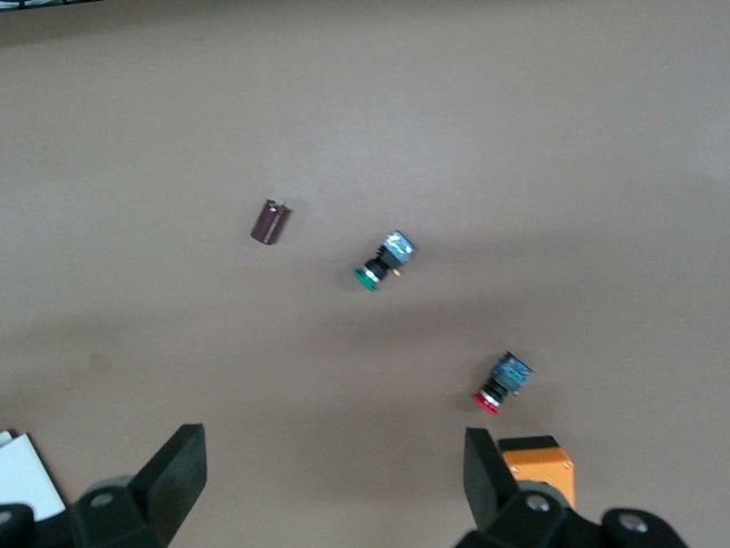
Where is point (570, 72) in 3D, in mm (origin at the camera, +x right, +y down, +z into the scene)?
(242, -242, 522)

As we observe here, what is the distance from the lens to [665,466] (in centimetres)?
59.9

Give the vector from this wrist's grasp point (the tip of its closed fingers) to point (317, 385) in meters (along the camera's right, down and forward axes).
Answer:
(-0.058, 0.090, 0.439)

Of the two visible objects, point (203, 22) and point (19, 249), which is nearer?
point (203, 22)

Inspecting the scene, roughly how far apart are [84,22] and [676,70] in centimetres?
71.6

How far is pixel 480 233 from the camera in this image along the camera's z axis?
0.56 meters

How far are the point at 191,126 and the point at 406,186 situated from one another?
0.922ft

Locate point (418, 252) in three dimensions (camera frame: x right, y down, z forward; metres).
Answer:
(0.064, -0.029, 0.566)

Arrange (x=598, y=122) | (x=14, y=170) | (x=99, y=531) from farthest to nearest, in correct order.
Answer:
(x=14, y=170) → (x=598, y=122) → (x=99, y=531)

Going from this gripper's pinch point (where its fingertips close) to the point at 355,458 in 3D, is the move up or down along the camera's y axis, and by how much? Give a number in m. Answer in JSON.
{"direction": "down", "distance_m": 0.197}

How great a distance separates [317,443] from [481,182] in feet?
1.36

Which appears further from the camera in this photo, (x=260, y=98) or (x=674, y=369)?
(x=674, y=369)

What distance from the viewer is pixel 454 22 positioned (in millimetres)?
518

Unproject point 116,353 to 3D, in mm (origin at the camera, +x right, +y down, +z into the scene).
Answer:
(-348, 108, 608)

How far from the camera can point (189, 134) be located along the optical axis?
553 mm

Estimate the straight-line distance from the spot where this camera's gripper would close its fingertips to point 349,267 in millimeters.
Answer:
415

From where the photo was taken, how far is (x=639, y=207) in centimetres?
54.4

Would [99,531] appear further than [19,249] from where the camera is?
No

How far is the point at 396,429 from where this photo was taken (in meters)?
0.61

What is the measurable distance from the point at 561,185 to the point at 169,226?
0.50 metres

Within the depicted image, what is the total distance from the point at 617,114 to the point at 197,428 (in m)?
0.58

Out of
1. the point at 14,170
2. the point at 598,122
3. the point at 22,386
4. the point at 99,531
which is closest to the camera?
the point at 99,531

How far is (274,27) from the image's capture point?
1.732 feet

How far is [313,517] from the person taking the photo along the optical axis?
2.089 ft

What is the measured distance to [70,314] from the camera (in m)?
0.60

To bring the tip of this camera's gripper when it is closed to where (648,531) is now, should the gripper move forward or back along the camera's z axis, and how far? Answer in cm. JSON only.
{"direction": "back", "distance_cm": 7.2}

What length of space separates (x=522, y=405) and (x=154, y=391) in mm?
509
